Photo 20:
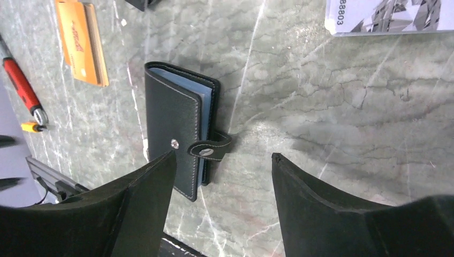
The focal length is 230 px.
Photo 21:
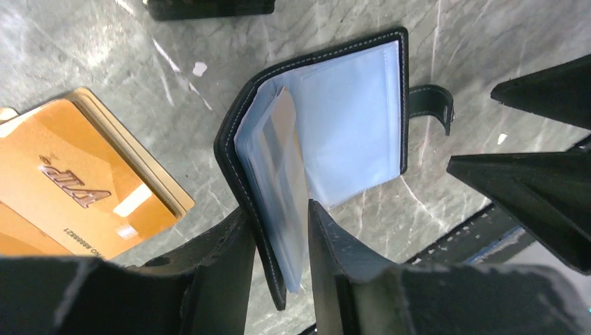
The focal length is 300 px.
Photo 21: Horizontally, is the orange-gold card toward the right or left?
Left

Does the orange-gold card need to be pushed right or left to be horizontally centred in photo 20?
Right

